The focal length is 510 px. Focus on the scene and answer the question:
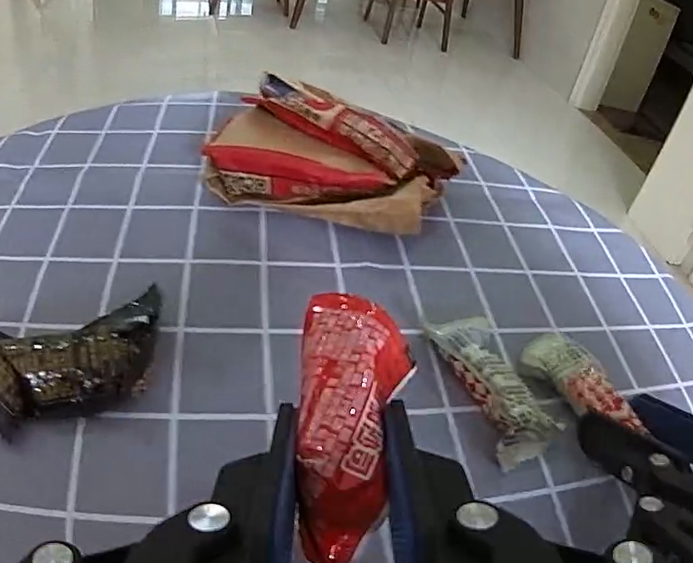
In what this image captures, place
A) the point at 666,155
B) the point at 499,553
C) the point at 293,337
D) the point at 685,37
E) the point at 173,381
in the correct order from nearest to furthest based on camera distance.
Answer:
the point at 499,553 → the point at 173,381 → the point at 293,337 → the point at 666,155 → the point at 685,37

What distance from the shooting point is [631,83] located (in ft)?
8.093

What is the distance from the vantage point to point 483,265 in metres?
0.247

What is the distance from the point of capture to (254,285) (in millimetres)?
214

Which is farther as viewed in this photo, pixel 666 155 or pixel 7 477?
pixel 666 155

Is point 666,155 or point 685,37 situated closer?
point 666,155

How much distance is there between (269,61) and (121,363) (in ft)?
7.308

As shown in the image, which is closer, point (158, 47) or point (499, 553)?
point (499, 553)

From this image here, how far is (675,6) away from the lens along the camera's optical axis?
6.984 ft

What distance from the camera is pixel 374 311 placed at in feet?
0.449

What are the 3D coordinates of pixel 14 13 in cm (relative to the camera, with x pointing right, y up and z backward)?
(-208.5, 170.7, -242.2)

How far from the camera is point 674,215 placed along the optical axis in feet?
5.027

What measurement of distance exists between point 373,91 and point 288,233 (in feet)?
6.506

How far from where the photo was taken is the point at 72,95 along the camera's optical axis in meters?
1.696

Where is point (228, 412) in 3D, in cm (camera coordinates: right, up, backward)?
(-4.1, -4.5, -17.0)

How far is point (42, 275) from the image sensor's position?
0.195 meters

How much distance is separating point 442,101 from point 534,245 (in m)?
2.033

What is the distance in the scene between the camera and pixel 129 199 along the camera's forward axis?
23.9cm

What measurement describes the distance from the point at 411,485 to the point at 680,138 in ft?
6.129

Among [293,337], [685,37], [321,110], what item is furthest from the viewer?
[685,37]

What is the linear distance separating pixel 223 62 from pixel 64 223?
6.905 ft

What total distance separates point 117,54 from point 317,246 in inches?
90.21

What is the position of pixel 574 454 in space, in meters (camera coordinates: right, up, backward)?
(0.089, -0.067, -0.178)
